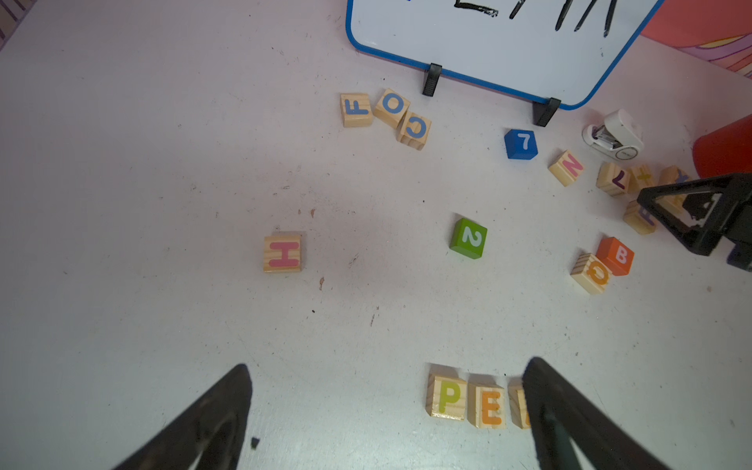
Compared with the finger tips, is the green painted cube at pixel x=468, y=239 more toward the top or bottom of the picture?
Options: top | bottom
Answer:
top
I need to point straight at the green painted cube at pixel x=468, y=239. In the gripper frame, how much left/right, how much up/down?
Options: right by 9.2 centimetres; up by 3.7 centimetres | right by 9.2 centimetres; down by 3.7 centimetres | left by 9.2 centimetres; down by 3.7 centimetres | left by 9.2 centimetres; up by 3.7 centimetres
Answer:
right by 9.2 centimetres; down by 3.7 centimetres
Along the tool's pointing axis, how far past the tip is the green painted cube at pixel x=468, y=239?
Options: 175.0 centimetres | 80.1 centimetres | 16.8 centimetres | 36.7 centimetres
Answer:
16.8 centimetres
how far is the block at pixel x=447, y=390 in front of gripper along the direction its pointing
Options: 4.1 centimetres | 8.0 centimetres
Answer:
8.0 centimetres
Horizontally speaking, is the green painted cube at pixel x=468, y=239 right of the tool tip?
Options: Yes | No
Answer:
Yes
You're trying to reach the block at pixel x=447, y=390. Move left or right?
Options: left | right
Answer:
right
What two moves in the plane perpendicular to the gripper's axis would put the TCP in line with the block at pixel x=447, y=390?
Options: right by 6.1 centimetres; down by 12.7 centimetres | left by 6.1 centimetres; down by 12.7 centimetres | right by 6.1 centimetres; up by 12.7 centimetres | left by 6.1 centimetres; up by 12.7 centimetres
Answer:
right by 6.1 centimetres; down by 12.7 centimetres
